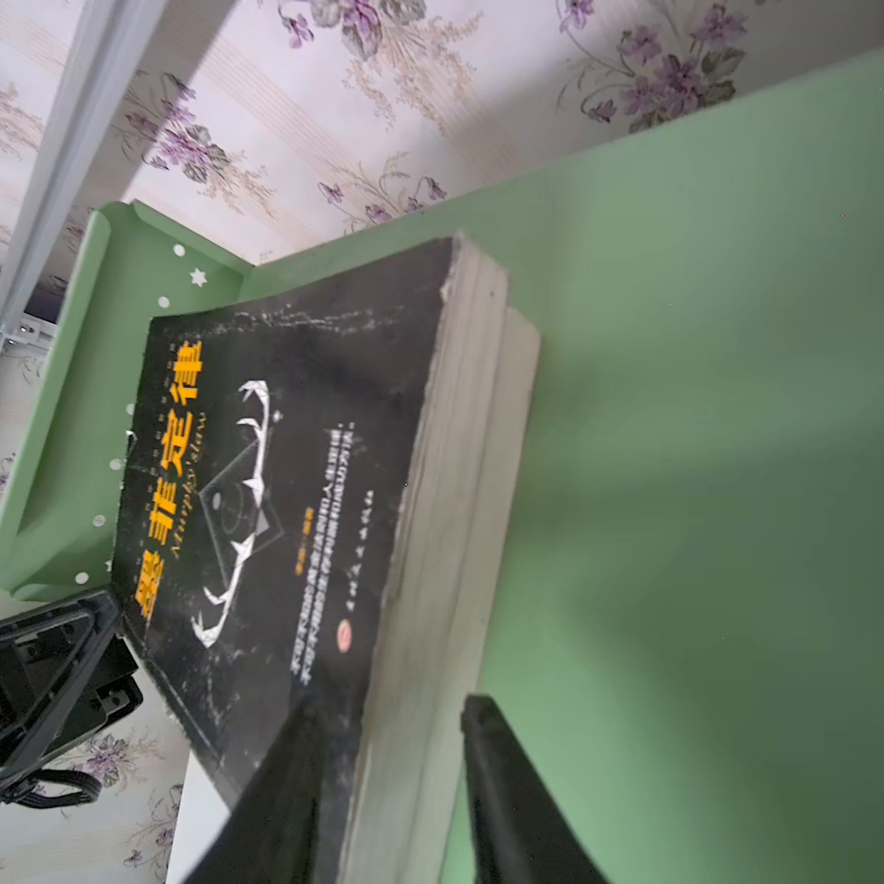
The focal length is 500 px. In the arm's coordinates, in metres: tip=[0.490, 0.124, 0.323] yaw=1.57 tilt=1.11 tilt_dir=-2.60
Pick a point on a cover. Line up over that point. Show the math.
Cover: at (281, 394)
Where the gripper would land: (497, 709)
Error right in the picture ≈ -0.046 m
Error up in the picture ≈ 0.085 m
Picture right, in the arm's axes = (cos(yaw), sin(yaw)) = (cos(1.57), sin(1.57)) = (0.001, 1.000)
Picture up, in the arm's axes = (-sin(yaw), cos(yaw)) = (-1.000, 0.001)
Move = error right × picture right + error up × picture up = -0.046 × (0.001, 1.000) + 0.085 × (-1.000, 0.001) = (-0.085, -0.046) m
Goal = tip + move = (0.490, 0.124) + (-0.085, -0.046) = (0.405, 0.078) m
Length of the move = √((-0.085)² + (-0.046)²) = 0.097 m
Lined up before moving (within 0.02 m)? 0.097 ≥ 0.02, so no
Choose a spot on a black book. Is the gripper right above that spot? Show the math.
Black book: at (330, 412)
Where the gripper would land: (497, 709)
Error right in the picture ≈ -0.020 m
Error up in the picture ≈ 0.069 m
Picture right, in the arm's axes = (cos(yaw), sin(yaw)) = (cos(1.57), sin(1.57)) = (0.001, 1.000)
Picture up, in the arm's axes = (-sin(yaw), cos(yaw)) = (-1.000, 0.001)
Move = error right × picture right + error up × picture up = -0.020 × (0.001, 1.000) + 0.069 × (-1.000, 0.001) = (-0.069, -0.020) m
Goal = tip + move = (0.490, 0.124) + (-0.069, -0.020) = (0.421, 0.104) m
Length of the move = √((-0.069)² + (-0.020)²) = 0.072 m
Lined up (within 0.02 m)? 0.072 ≥ 0.02, so no
